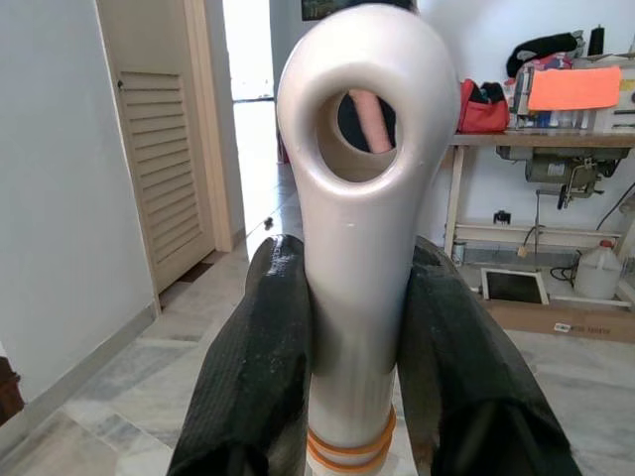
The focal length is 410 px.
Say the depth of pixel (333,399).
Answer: 8.7 centimetres
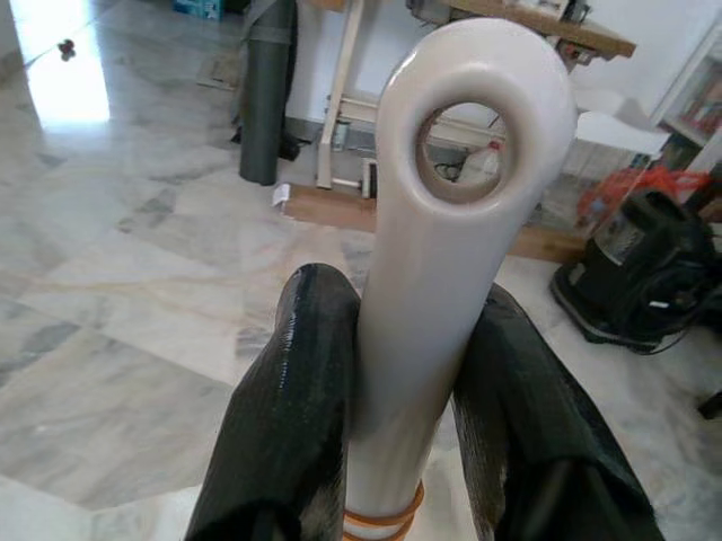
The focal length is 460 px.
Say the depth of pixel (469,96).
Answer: 6.1 centimetres
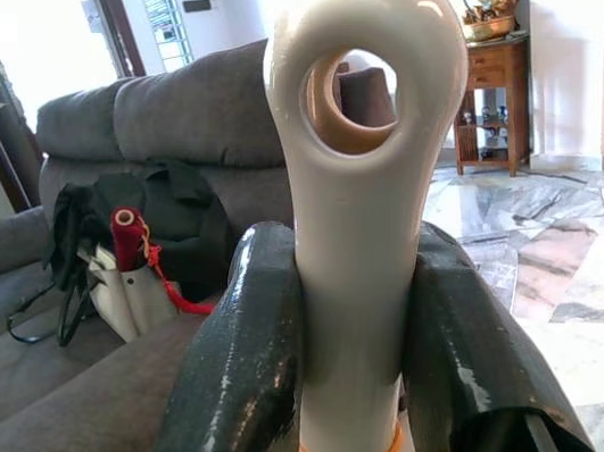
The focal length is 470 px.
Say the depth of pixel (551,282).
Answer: 147.0 centimetres
